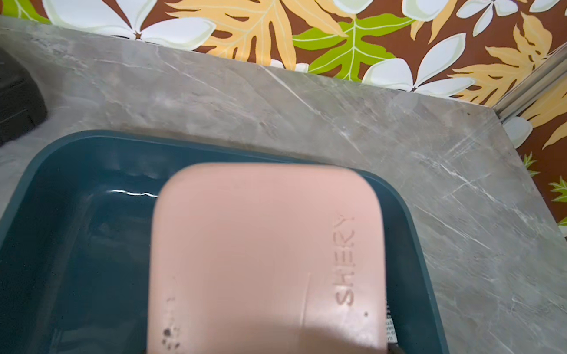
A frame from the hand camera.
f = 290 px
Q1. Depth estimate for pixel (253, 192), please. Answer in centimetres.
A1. 8.1 cm

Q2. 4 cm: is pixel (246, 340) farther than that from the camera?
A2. yes

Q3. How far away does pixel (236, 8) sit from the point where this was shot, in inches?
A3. 17.1 in

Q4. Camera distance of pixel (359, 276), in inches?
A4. 3.1 in

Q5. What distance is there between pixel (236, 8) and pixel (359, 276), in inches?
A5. 17.5 in

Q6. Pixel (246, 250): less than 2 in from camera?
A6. no

